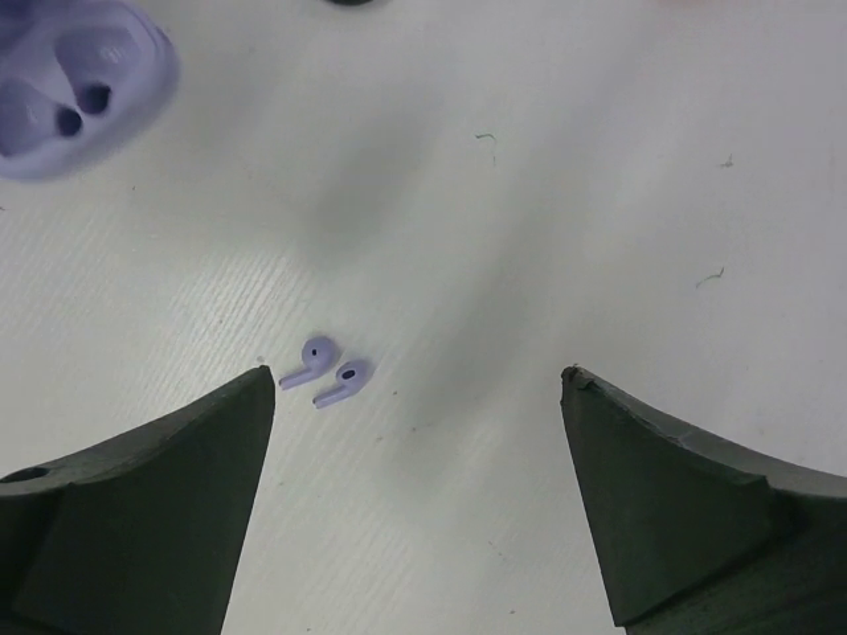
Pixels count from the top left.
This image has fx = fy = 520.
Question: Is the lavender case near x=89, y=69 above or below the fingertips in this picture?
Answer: above

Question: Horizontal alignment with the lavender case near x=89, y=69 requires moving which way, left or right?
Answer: left

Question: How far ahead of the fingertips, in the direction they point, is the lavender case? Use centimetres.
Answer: 17.3

